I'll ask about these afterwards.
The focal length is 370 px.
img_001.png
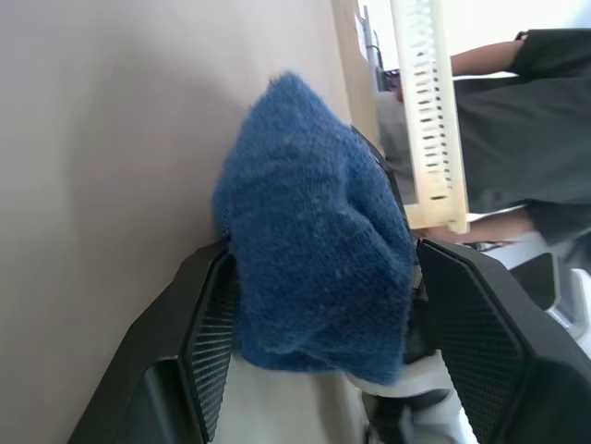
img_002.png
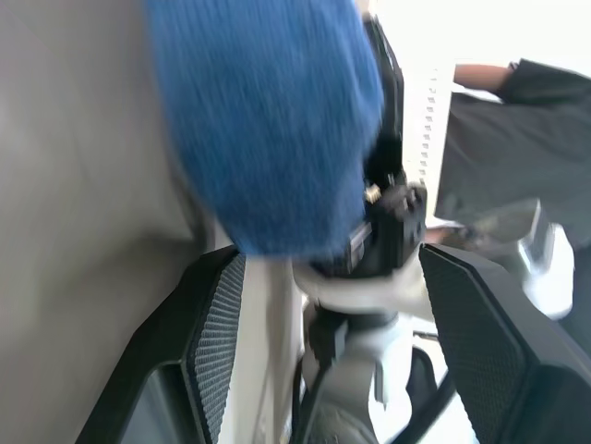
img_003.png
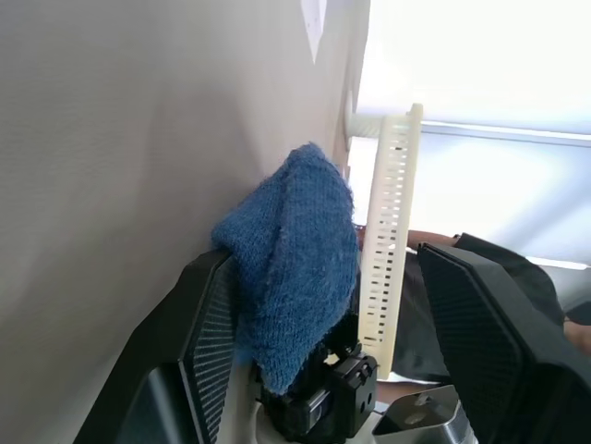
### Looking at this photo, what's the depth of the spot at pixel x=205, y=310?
0.071 meters

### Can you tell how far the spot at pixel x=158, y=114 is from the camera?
0.078 meters

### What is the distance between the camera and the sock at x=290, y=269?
0.098 meters

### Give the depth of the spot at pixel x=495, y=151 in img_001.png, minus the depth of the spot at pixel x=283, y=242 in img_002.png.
0.829 meters

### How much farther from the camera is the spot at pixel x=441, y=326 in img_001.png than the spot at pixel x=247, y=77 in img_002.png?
0.026 meters

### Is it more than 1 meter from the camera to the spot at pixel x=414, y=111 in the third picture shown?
no

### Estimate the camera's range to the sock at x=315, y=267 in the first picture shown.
0.079 meters

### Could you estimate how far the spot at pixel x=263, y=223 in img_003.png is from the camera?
0.103 meters

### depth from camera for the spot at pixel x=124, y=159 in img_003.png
0.070 meters

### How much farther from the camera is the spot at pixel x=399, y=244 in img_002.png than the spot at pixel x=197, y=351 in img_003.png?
0.071 meters

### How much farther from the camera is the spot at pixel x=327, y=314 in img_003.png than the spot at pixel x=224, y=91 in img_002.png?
0.039 meters

